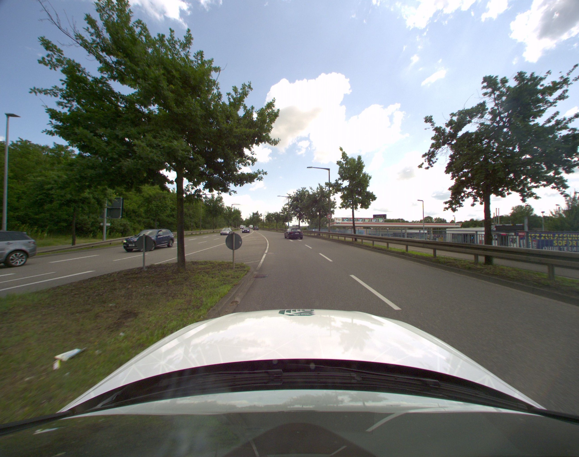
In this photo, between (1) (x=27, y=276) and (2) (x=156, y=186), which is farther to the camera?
(1) (x=27, y=276)

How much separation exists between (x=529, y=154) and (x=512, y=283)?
3.93 m

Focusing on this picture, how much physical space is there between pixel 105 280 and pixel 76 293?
109cm

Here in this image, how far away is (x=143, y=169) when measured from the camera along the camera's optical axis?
177 inches

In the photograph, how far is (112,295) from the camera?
5.13m

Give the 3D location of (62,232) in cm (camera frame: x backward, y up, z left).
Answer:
(-2605, -61, 2779)

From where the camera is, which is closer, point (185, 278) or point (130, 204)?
point (185, 278)

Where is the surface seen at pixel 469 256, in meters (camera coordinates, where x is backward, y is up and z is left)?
(-10.13, -1.34, -8.22)

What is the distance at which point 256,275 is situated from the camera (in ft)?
24.5

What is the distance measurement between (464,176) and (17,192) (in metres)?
34.4

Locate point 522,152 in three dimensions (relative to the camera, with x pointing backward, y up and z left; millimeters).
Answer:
(-6383, 2160, -6751)

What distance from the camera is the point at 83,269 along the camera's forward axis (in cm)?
966

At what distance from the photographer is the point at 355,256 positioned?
11.4 meters

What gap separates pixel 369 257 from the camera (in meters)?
10.7

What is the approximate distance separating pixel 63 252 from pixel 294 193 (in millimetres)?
33319

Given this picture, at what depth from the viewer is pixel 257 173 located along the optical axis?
9025mm

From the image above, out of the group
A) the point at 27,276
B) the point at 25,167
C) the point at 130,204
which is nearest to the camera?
the point at 27,276

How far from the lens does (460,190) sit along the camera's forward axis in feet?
29.7

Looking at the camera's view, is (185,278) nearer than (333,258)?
Yes

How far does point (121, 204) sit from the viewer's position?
22377 millimetres

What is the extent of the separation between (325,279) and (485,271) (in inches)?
175

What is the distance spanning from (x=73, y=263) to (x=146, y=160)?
1253 centimetres

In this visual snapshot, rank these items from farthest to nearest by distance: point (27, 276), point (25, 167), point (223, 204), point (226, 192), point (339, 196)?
point (223, 204)
point (25, 167)
point (339, 196)
point (27, 276)
point (226, 192)
